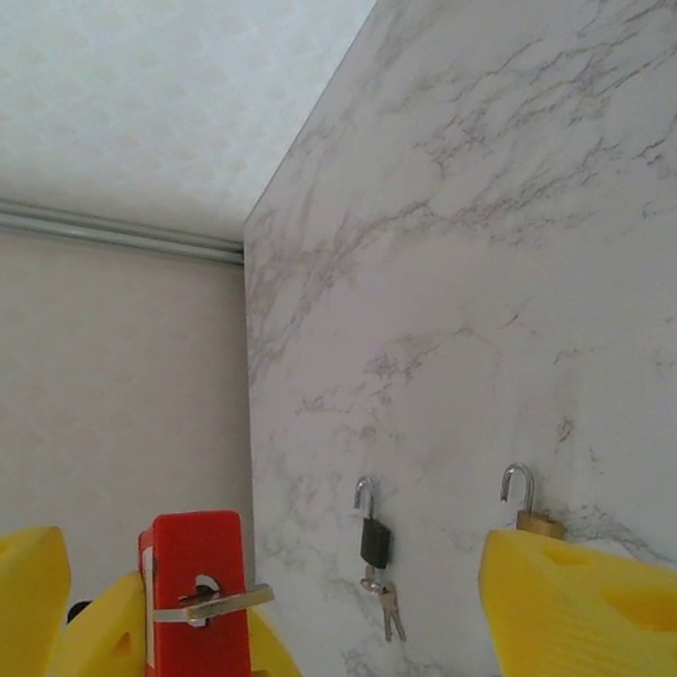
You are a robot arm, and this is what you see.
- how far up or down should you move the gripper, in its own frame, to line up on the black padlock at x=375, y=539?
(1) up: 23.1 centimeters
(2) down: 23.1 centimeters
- (2)
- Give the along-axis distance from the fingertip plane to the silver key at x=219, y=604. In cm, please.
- 1.3 centimeters
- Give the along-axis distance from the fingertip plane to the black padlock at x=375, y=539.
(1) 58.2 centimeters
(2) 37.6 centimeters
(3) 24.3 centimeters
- (3)
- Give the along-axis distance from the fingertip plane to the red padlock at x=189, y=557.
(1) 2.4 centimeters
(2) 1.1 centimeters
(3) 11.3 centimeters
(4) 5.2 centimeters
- (1)
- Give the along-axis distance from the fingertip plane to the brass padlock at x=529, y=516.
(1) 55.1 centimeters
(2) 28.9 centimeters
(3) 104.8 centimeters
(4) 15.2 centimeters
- (4)
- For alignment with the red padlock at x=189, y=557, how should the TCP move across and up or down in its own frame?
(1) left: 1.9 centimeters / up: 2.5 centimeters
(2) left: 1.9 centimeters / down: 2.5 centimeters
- (2)
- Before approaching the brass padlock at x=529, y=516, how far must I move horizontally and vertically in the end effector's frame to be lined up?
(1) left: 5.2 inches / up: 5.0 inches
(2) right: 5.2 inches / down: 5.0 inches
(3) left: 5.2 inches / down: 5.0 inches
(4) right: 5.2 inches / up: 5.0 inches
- (2)
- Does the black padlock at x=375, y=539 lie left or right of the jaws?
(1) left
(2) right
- (2)
